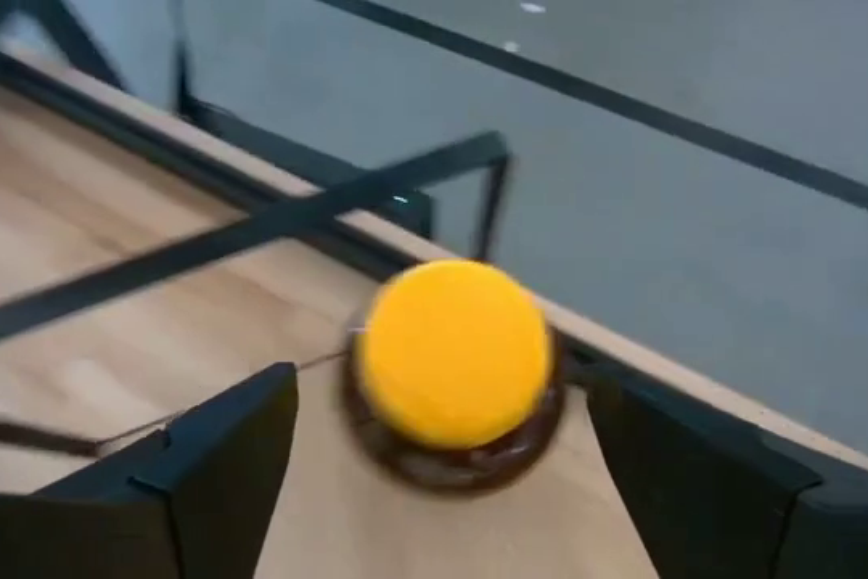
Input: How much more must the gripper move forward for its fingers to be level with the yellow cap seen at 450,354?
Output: 0.03 meters
